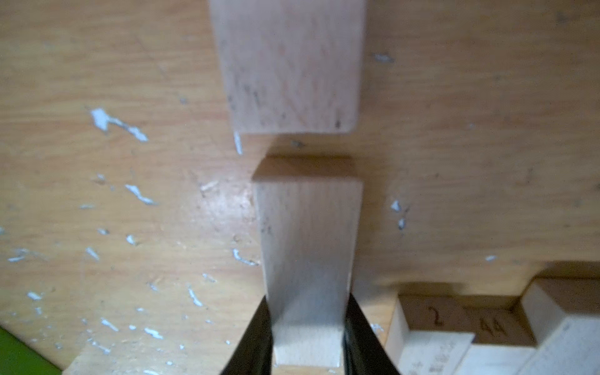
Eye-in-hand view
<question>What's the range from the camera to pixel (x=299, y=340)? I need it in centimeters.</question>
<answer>8.0 centimeters.</answer>
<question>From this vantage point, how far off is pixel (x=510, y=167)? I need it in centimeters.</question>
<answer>6.0 centimeters.</answer>
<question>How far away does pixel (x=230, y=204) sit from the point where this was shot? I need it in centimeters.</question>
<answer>7.3 centimeters.</answer>
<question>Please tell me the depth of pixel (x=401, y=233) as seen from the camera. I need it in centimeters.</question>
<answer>7.3 centimeters.</answer>
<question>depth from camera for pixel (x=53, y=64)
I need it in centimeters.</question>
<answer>5.7 centimeters.</answer>
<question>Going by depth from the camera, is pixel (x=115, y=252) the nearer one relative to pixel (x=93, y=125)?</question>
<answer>No.</answer>
